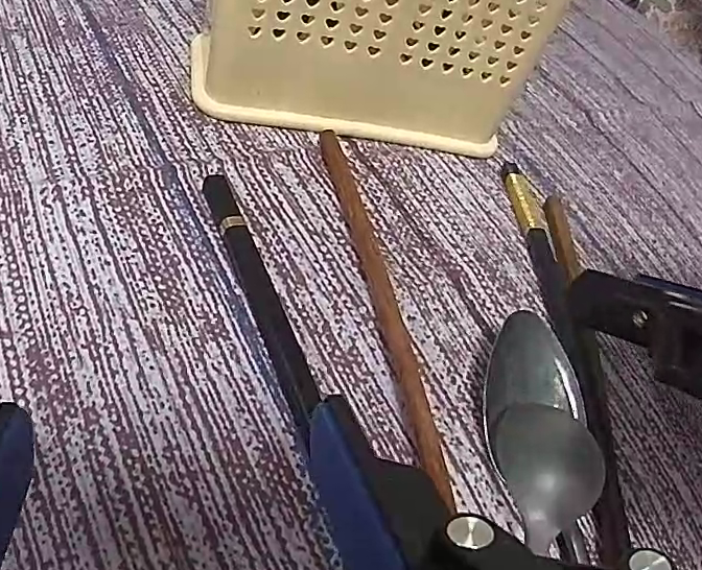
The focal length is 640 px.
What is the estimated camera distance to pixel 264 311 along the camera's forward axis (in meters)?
0.176

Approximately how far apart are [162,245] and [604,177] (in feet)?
0.718

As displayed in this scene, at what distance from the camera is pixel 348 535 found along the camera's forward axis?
0.091 meters

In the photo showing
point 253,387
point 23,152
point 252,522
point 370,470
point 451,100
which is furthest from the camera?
point 451,100

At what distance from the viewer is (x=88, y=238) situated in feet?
0.573

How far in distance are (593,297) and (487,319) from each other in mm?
37

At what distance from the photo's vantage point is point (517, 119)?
0.990ft

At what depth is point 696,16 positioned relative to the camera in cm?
74.1

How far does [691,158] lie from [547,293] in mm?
214

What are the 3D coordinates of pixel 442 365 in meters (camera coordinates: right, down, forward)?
(0.028, 0.024, 0.189)

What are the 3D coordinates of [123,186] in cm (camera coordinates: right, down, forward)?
(-7.1, -3.1, 19.2)

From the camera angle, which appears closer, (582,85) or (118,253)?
(118,253)

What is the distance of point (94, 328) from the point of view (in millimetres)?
157

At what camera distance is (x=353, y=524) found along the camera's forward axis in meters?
0.090

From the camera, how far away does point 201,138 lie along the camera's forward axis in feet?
0.721

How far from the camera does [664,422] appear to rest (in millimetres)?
206

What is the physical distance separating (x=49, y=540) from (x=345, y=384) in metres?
0.086

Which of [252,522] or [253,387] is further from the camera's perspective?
[253,387]

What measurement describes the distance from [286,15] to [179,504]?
6.29 inches

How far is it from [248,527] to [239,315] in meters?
0.061

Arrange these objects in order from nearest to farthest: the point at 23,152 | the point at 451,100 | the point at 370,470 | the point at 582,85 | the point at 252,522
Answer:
the point at 370,470, the point at 252,522, the point at 23,152, the point at 451,100, the point at 582,85

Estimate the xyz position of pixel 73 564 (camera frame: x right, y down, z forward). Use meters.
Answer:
(-0.055, 0.061, 0.118)
